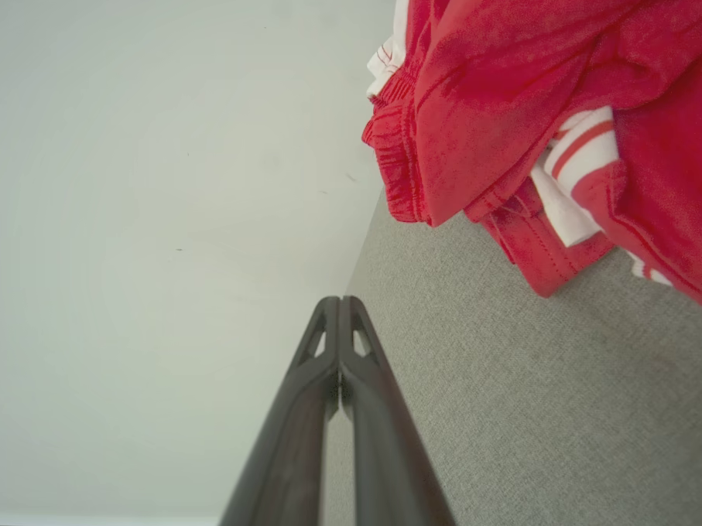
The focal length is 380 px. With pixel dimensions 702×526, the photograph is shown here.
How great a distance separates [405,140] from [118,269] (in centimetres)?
60.4

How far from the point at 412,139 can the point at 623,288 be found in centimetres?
9.8

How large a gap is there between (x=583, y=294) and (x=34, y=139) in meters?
0.643

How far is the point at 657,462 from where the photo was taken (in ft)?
0.386

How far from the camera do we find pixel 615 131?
0.119m

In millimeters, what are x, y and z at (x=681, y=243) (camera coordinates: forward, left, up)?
(102, -91, 5)

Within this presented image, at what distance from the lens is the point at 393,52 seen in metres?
0.208

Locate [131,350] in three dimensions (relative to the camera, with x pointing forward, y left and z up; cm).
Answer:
(70.0, 40.7, -16.3)

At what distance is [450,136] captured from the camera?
13.8 cm

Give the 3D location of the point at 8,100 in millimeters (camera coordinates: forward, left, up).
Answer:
(466, 435, 206)

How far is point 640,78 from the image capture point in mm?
111

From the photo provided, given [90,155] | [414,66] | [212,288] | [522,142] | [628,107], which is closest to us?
[628,107]

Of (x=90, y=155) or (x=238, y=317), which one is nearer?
(x=90, y=155)

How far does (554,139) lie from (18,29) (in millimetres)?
599

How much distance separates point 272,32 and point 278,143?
0.137 metres

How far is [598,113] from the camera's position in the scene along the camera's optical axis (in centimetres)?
11.6

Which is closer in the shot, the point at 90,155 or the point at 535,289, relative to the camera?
the point at 535,289

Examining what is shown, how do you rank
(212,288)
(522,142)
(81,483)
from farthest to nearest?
(81,483) > (212,288) > (522,142)

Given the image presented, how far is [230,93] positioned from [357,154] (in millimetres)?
191

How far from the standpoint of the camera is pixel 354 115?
1.750 ft

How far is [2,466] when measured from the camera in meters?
0.832

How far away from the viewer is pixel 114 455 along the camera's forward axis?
85.0 cm

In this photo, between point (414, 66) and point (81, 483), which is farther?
point (81, 483)
